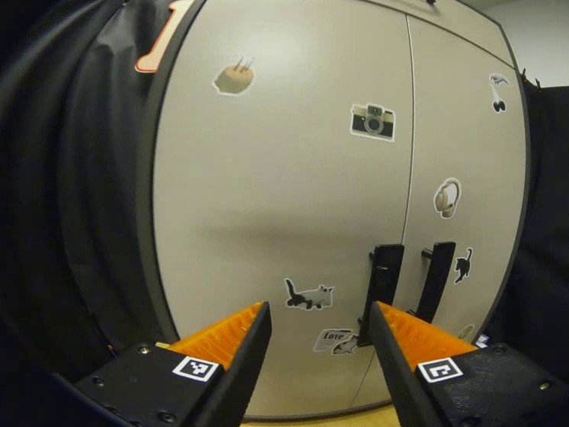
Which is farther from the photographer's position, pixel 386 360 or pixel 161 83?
pixel 161 83

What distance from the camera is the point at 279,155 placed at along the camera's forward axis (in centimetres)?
21.7

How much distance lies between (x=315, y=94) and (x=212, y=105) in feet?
0.326

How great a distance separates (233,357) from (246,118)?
20.6 cm

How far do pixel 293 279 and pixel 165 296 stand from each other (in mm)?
148

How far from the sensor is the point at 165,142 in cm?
20.5

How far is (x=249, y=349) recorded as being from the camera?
97 millimetres

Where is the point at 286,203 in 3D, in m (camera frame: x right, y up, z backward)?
(0.002, 0.010, -0.227)

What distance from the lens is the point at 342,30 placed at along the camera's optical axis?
0.190 metres

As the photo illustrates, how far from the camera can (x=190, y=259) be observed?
23.1 cm

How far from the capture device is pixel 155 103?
19.6 cm

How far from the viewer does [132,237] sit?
593mm

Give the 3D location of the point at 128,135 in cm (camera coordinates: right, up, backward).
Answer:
(-42.7, 22.2, -52.4)

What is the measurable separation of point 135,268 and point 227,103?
649 mm

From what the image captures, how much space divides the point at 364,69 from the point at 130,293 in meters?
0.857

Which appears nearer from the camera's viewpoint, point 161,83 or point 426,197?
point 161,83

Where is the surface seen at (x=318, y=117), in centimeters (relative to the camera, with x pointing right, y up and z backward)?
(3.0, 10.2, -21.2)

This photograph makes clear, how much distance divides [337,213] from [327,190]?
2.9 cm

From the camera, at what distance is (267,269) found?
0.240 metres

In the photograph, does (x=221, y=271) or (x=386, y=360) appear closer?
(x=386, y=360)

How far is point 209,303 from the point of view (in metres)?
0.244
